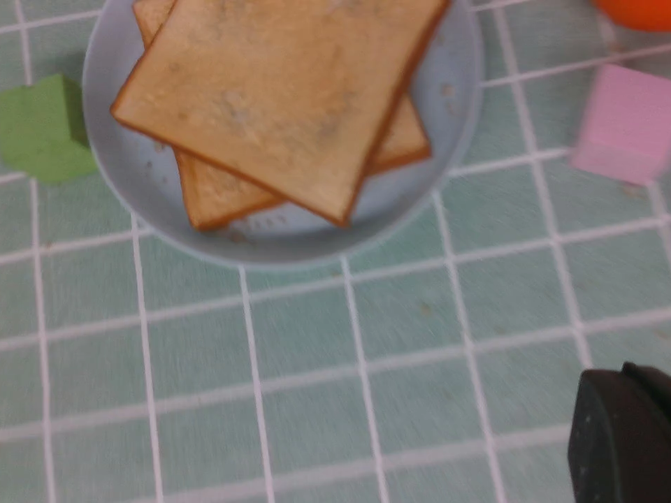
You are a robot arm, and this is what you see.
Please tell me whether the spot at pixel (430, 439) or the spot at pixel (9, 283) is farther from the camera.
=> The spot at pixel (9, 283).
